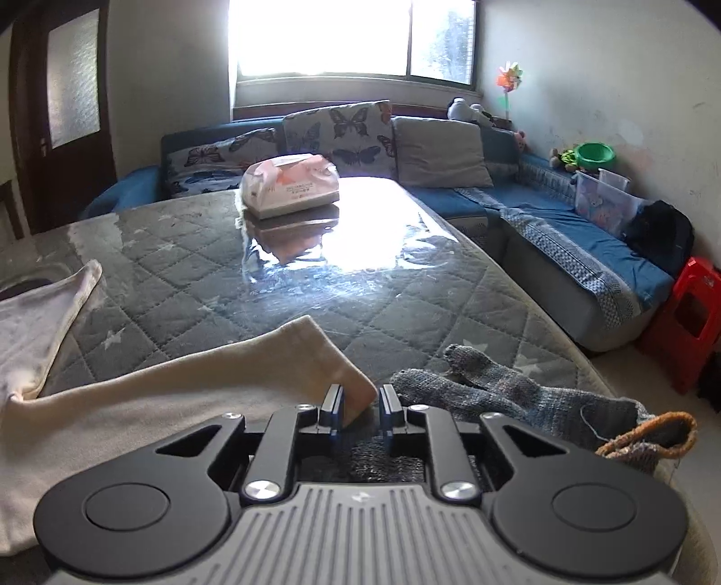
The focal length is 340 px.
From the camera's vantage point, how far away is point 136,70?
1.219 m

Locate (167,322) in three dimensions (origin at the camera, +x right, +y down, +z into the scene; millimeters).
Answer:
(-151, 9, 232)

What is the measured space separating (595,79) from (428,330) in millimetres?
2265

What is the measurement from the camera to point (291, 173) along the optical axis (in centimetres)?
40.3

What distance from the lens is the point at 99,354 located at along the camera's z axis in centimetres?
19.6

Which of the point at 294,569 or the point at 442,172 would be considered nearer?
the point at 294,569

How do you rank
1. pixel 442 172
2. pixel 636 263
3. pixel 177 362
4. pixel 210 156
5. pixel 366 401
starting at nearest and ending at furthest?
pixel 366 401, pixel 177 362, pixel 636 263, pixel 210 156, pixel 442 172

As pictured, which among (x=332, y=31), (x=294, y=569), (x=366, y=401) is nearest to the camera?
(x=294, y=569)

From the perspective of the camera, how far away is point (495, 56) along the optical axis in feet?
6.798

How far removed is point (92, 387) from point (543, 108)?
268.3cm

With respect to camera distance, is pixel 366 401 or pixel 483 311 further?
pixel 483 311

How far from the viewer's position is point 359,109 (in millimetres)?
1607

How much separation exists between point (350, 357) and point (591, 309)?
121.8cm

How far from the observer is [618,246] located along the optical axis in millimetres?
1216

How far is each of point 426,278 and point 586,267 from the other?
113.4cm

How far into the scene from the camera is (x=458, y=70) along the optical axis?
7.794ft

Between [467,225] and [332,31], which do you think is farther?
[332,31]

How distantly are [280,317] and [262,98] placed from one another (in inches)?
96.95

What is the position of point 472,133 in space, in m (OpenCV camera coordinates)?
(0.707, -1.123, 1.821)

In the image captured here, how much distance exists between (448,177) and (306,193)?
160.0cm

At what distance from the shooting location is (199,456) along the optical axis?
6.2cm

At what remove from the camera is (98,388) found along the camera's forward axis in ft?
0.506

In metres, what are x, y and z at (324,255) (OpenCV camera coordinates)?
(-0.035, -0.054, 0.322)
